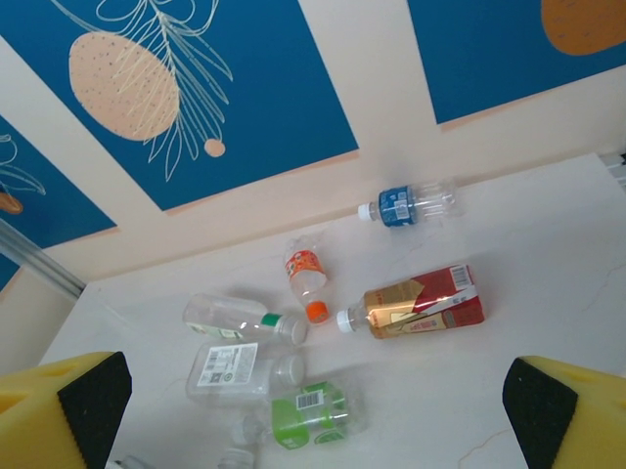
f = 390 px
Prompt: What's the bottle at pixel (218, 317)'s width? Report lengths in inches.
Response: 2.4

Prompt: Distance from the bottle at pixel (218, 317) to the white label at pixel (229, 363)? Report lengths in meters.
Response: 0.088

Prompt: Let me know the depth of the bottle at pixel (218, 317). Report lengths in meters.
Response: 0.599

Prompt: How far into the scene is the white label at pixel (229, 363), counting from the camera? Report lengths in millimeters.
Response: 535

